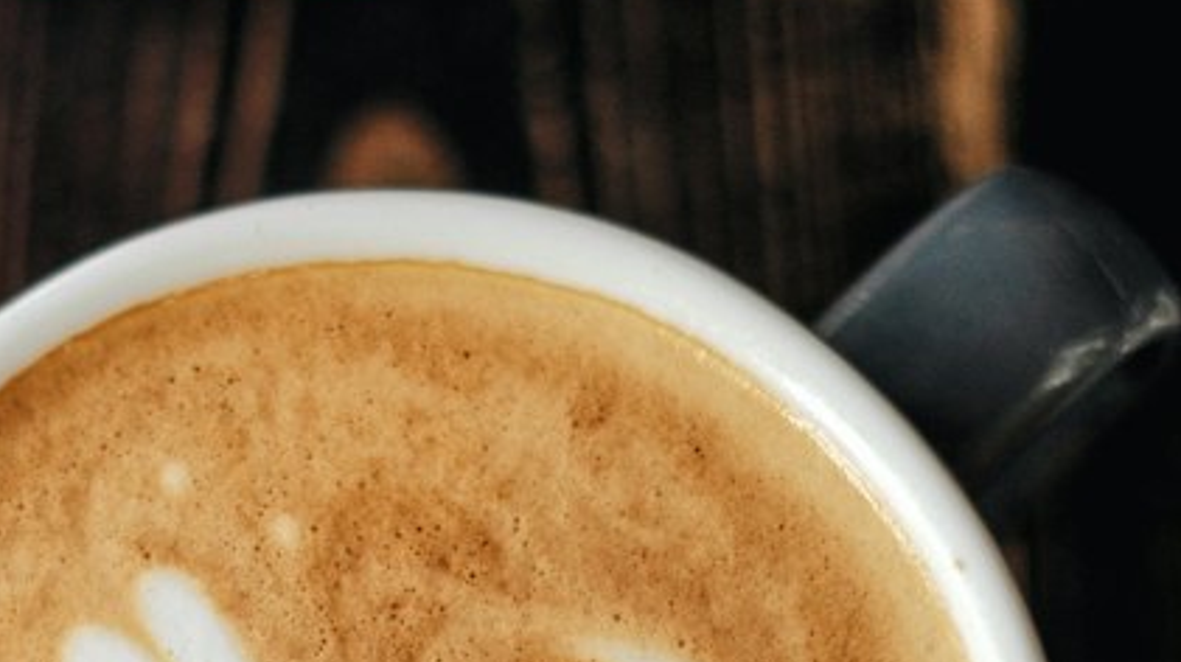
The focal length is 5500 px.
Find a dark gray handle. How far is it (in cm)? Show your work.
Position in the image: (1014, 332)
Endpoints: (890, 394), (1151, 251)
Apparent size = sqrt((1151 - 890)^2 + (394 - 251)^2) = 298 px
Actual size: about 1.9 cm
Distance = focal length * actual size / apparent size = 5500 * 1.9 / 298 = 35.1 cm
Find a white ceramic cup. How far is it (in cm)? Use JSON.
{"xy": [374, 242], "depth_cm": 35.0}
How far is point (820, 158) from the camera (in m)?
0.373
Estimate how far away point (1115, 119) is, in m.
0.370
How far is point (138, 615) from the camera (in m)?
0.353
